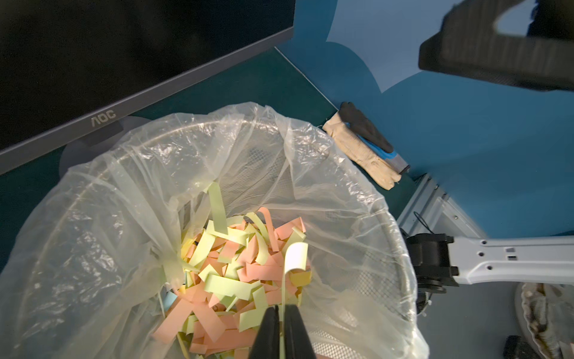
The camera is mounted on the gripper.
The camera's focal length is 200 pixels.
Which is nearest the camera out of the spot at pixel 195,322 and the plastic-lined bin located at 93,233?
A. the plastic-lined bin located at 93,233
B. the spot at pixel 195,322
A.
